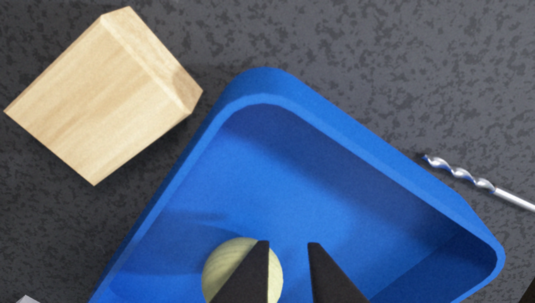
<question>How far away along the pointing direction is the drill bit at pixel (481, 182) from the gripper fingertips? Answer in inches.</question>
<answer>0.8</answer>
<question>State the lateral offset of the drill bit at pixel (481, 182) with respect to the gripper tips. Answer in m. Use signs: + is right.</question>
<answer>0.091</answer>
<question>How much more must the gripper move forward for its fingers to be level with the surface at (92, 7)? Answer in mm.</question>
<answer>18</answer>
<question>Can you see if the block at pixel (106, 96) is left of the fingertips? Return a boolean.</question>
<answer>true</answer>
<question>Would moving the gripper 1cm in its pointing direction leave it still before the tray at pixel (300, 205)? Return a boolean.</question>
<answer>true</answer>
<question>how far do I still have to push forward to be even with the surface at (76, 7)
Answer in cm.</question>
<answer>1.7</answer>
